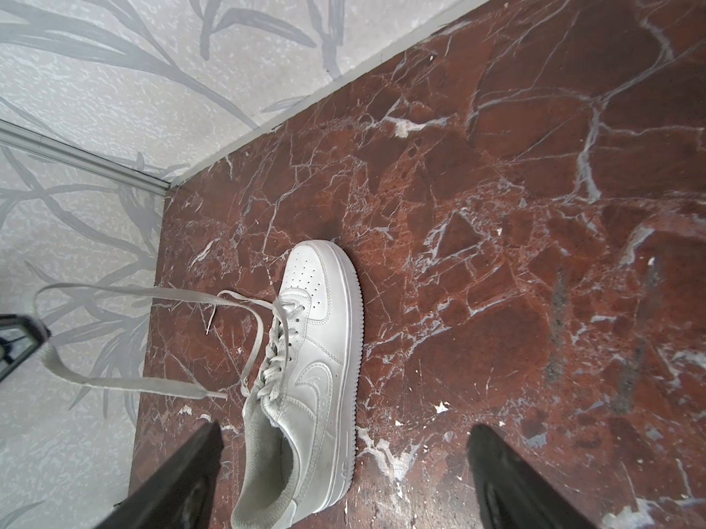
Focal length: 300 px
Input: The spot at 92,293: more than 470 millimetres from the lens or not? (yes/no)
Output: yes
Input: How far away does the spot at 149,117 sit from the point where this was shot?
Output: 560 millimetres
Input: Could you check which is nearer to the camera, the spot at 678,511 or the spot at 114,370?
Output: the spot at 678,511
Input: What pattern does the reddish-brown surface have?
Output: marble-like with white veins
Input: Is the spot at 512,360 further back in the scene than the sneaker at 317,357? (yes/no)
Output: no
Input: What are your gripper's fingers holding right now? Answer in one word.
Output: nothing
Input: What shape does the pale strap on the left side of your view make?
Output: a long, narrow loop
